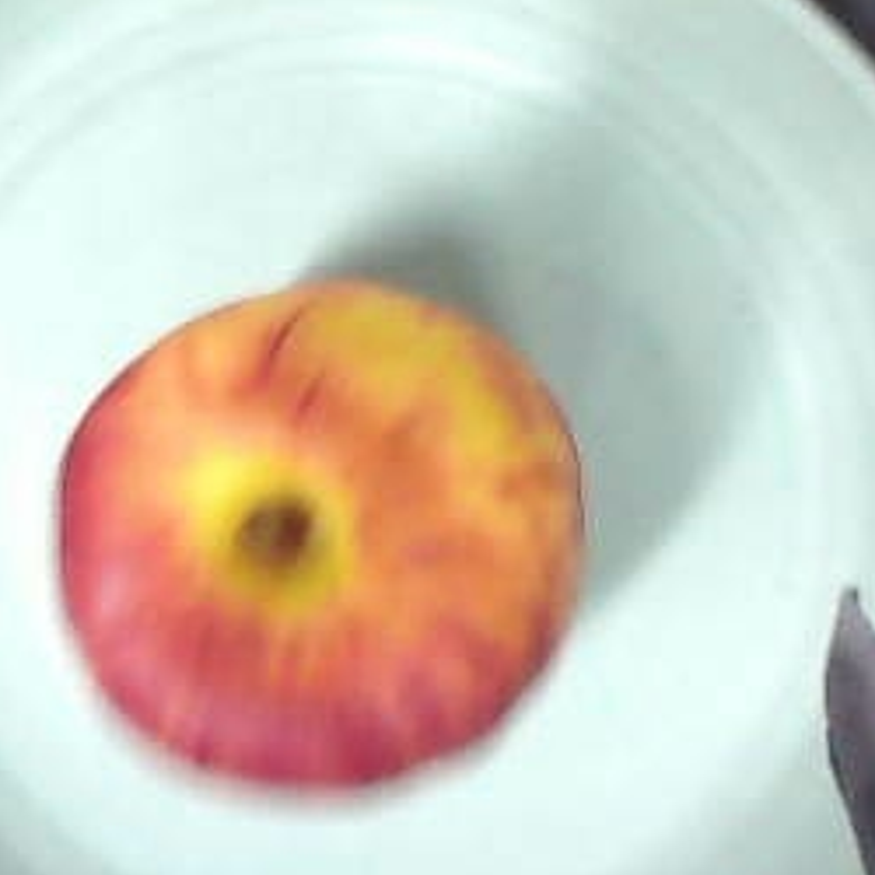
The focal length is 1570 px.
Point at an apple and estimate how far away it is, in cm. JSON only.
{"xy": [320, 498], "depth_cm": 18.5}
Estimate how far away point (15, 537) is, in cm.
26.3
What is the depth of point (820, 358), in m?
0.238
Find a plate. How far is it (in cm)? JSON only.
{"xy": [460, 71], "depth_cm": 24.6}
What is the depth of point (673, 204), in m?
0.243
